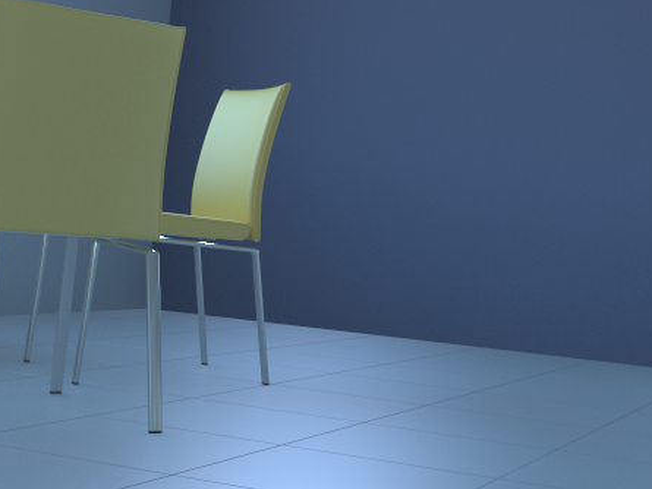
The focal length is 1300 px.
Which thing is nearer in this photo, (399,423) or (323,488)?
(323,488)

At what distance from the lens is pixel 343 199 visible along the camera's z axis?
15.4 feet

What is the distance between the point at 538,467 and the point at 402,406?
67 centimetres

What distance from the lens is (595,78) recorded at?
4302 mm

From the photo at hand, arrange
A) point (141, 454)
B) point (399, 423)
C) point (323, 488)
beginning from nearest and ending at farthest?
point (323, 488)
point (141, 454)
point (399, 423)

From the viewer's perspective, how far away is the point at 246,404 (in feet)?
8.79

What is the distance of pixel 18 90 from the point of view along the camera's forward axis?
210cm

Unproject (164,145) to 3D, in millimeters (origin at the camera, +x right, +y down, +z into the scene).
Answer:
(-280, -172, 2279)

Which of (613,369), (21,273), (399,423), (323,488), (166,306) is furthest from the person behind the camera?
(166,306)

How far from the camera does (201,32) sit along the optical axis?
16.2ft

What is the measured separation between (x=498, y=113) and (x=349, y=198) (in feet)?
2.06

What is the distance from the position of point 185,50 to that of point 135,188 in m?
2.81

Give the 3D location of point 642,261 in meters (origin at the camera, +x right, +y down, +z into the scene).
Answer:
(1.04, 0.06, 4.23)

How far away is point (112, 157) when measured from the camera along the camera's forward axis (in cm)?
221

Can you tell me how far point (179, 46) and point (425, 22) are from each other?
8.03 ft

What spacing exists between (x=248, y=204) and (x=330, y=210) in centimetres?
174

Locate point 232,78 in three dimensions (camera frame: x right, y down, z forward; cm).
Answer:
(-35, -62, 489)

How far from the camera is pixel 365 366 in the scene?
357 cm

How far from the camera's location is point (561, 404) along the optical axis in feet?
10.0

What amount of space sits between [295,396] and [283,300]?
192 centimetres

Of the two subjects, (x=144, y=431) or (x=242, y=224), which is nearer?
(x=144, y=431)

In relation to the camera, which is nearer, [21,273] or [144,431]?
[144,431]

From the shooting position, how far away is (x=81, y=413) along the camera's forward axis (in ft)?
7.91
